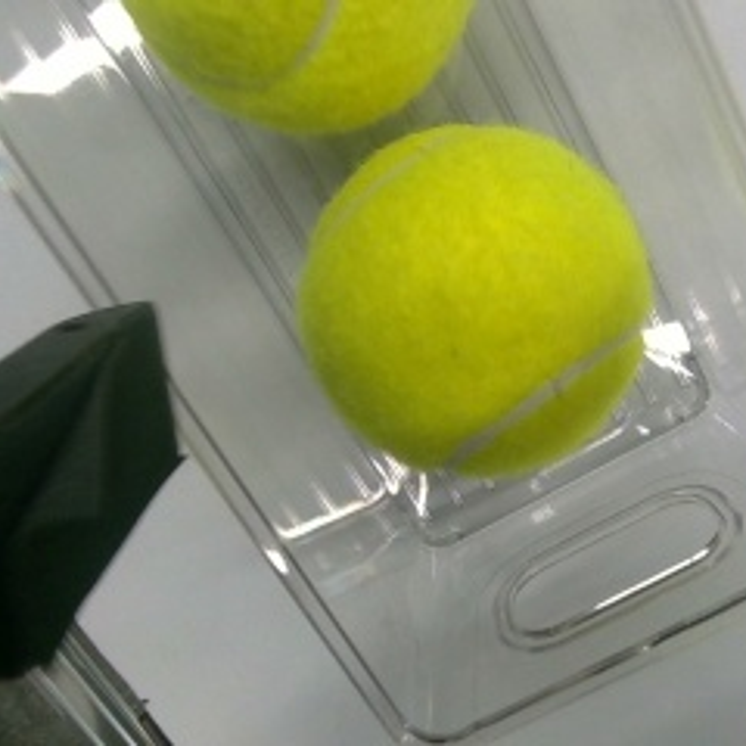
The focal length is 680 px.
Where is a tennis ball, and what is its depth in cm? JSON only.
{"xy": [477, 296], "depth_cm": 10.9}
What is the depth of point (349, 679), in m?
0.21
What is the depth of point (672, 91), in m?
0.17
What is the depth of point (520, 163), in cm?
11.4
